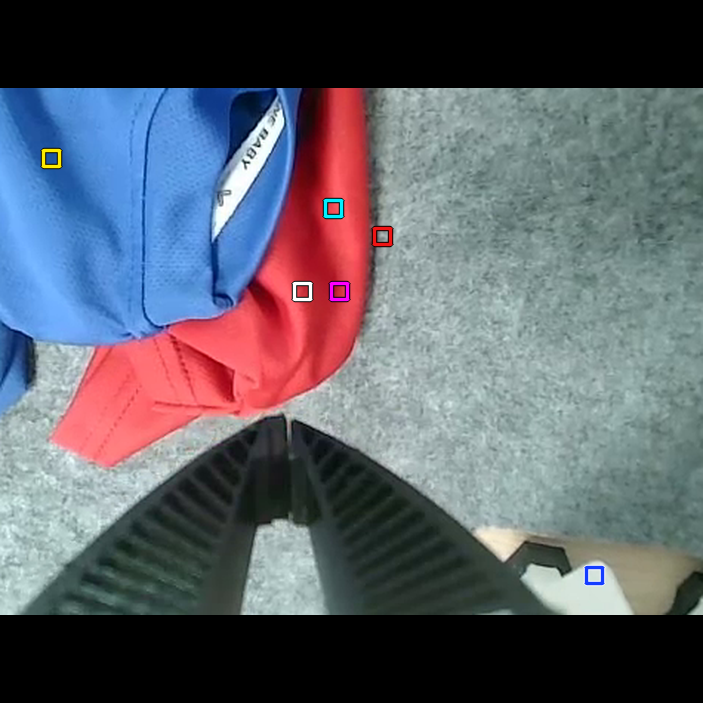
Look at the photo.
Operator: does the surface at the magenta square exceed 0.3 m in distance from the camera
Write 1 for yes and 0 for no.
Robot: 0
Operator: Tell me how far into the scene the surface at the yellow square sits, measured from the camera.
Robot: 0.171 m
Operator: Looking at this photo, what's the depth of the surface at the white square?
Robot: 0.190 m
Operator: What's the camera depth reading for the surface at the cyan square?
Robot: 0.201 m
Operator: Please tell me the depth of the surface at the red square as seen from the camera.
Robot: 0.217 m
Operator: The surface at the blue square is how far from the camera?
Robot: 0.232 m
